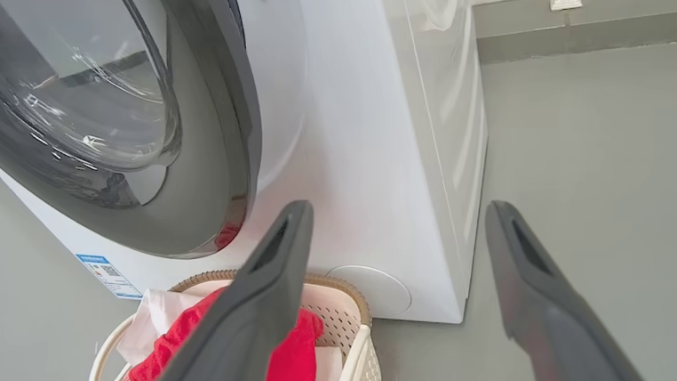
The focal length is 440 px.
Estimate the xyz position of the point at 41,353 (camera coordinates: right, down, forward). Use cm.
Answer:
(-52.1, 28.6, 81.1)

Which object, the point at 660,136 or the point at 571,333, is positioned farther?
the point at 660,136

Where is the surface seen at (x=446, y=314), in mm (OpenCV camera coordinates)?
(135, 158, 547)

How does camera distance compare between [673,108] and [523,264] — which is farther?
[673,108]

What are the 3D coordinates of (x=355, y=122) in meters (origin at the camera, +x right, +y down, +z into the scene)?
(0.014, -0.060, 0.387)

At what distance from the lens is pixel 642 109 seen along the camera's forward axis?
2.613 feet

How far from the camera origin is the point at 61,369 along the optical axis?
76.7cm

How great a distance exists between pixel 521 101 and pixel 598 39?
11.27 inches

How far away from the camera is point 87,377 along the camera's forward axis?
0.733m

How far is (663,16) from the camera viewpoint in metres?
0.916

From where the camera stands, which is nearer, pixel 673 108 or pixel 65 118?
pixel 65 118

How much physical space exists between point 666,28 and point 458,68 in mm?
733

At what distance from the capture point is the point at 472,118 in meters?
0.666

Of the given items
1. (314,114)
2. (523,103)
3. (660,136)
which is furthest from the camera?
(523,103)

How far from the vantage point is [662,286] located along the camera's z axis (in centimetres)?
52.3

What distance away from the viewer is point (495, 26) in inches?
44.69

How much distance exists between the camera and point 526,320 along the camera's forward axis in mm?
80

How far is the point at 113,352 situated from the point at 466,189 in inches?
18.97

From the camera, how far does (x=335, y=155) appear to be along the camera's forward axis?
0.420 metres

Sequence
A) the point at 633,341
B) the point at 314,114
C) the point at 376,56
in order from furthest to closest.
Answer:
the point at 633,341, the point at 314,114, the point at 376,56

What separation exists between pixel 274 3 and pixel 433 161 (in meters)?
0.204

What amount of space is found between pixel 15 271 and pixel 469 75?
1.077 m

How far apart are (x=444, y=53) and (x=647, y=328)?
1.351 feet
